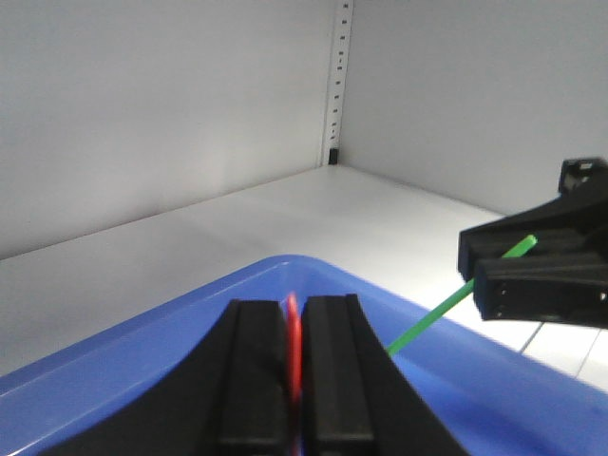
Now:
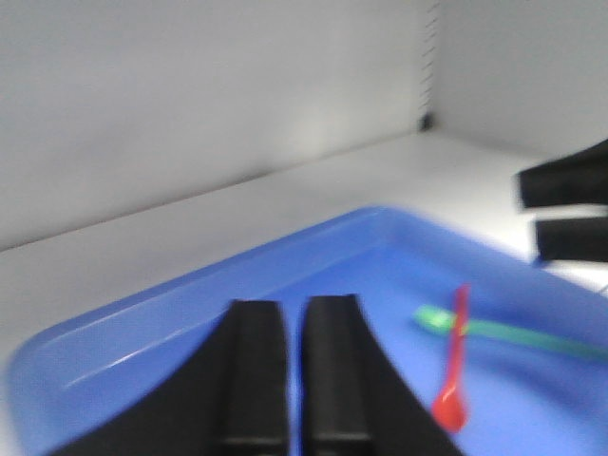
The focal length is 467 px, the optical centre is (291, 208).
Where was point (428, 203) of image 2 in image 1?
[339, 246]
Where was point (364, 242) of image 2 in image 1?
[270, 298]
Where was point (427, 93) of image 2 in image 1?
[334, 126]
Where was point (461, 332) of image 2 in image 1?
hidden
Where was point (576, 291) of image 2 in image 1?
[504, 357]
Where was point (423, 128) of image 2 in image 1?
[332, 161]
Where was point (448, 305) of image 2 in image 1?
hidden
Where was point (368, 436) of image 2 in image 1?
on the gripper
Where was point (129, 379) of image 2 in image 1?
out of view
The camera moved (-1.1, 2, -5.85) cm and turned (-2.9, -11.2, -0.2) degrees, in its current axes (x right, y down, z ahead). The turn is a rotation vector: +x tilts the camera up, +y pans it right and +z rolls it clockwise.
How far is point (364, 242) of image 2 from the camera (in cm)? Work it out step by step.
Same point in image 1: (270, 298)
Lens distortion: small
With the camera's turn undone = (270, 298) rotated by (2.9, 11.2, 0.2) degrees = (361, 275)
Shift in y = 275 - 242 = 33 px
Pixels from centre = 275 - 208 = 67 px
Depth = (focal length * move down - pixels from centre * move ahead) / shift = (467 * 2 - 67 * (-5.85)) / 33 = (934 - (-391.95)) / 33 = 1325.95 / 33 = 40.2 cm
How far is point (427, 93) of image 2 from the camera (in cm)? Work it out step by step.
Same point in image 1: (334, 126)
Lens distortion: small
With the camera's turn undone = (334, 126) rotated by (2.9, 11.2, 0.2) degrees = (430, 98)
Shift in y = 98 - 93 = 5 px, too small to triangulate
Depth by eye ~ 70.3 cm
